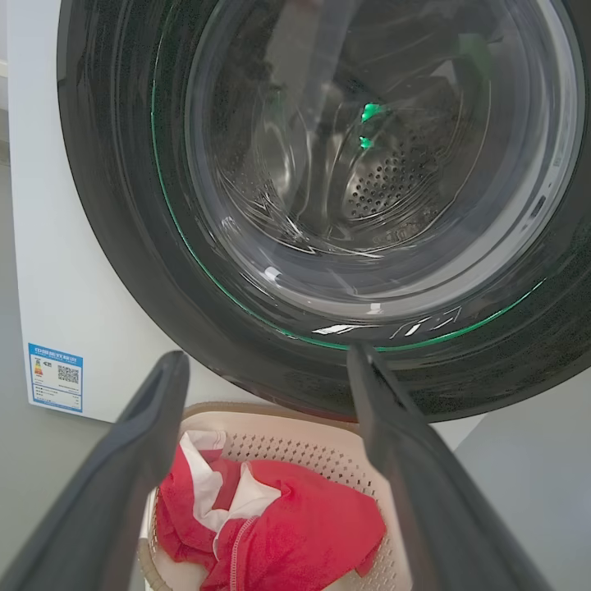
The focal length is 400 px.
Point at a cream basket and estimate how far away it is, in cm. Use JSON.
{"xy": [271, 433], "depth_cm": 48.2}
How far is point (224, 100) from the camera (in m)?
0.33
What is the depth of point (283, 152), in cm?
35.8
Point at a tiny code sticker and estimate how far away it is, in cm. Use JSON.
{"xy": [56, 368], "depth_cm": 47.2}
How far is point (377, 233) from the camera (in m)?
0.39
